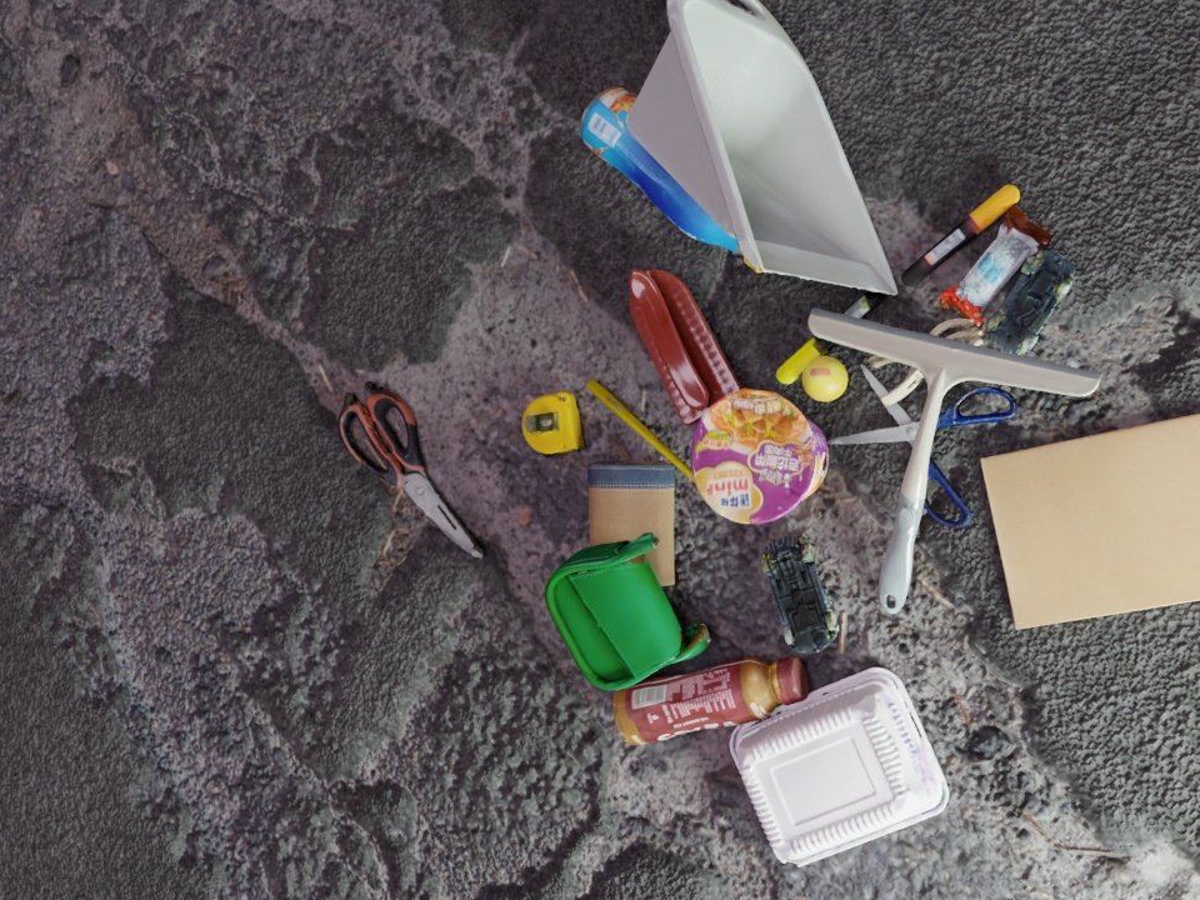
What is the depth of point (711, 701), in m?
1.000
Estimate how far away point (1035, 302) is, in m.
0.941
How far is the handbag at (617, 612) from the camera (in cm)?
103.3
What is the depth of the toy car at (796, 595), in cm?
101.8
